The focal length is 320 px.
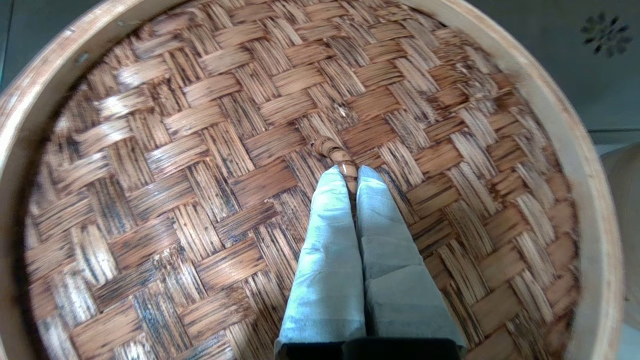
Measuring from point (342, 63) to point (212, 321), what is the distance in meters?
0.139

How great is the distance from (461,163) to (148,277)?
15.1cm

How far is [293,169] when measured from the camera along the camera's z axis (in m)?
0.149

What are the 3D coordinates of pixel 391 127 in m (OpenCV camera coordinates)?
(0.036, -0.028, 0.164)

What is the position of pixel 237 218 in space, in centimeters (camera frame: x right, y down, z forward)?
(-3.6, 1.6, 13.7)

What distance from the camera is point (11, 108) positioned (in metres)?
0.131

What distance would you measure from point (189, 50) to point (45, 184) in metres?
0.090

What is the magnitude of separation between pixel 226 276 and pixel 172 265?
2.2cm

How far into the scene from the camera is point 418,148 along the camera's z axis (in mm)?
162

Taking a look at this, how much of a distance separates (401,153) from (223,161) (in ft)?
0.281

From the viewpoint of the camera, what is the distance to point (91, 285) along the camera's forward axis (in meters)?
0.125

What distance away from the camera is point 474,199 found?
155 mm

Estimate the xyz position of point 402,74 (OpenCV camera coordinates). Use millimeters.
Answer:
(45, -59, 175)

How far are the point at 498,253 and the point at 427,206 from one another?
0.040m

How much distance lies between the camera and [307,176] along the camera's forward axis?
0.485 ft

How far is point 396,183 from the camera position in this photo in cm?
15.3

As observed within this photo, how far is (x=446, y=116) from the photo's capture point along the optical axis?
16.9cm

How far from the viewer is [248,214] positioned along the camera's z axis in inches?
5.45
